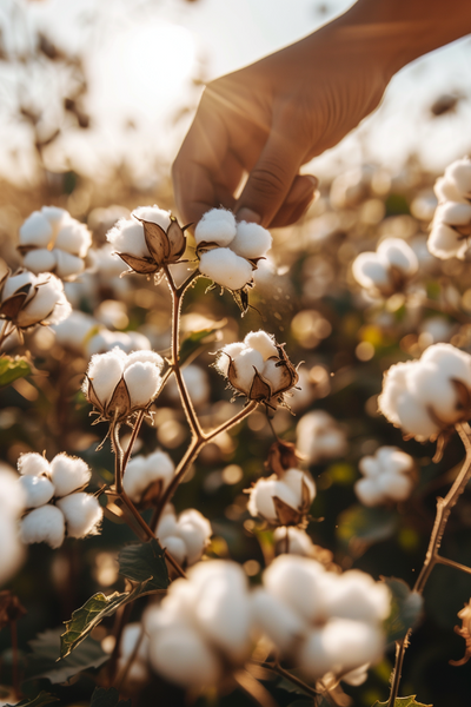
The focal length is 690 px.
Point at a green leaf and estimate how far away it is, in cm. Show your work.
Position in the image: (65, 665)
Endpoints: (28, 659), (108, 655)
Apparent span = √((108 − 28)² + (659 − 655)²) = 80 px
Actual span ≈ 6.4 cm
Distance from the camera = focal length × actual span / apparent span = 690 × 6.4 / 80 = 55.2 cm
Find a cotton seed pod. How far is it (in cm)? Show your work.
Position in the image: (148, 239)
Endpoints: (108, 240), (185, 239)
Apparent span = √((185 − 108)² + (240 − 239)²) = 77 px
Actual span ≈ 5.3 cm
Distance from the camera = focal length × actual span / apparent span = 690 × 5.3 / 77 = 47.5 cm
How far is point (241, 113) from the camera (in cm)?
70.1
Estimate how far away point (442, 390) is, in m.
0.508
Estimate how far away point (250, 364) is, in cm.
46.1
